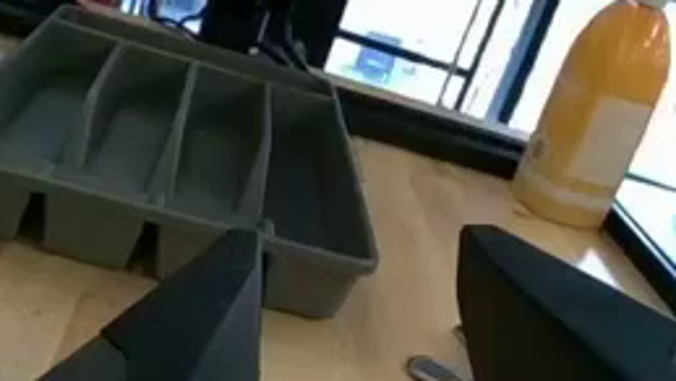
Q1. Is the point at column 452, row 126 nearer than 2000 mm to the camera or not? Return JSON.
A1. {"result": true}

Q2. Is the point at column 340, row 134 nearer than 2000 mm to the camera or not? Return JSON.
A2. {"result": true}

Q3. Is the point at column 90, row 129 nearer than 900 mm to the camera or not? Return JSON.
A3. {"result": true}

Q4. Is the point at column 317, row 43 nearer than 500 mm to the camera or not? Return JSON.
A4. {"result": false}

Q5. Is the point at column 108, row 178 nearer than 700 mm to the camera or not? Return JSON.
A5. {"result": true}

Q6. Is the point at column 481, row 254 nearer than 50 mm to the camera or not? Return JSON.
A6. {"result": false}

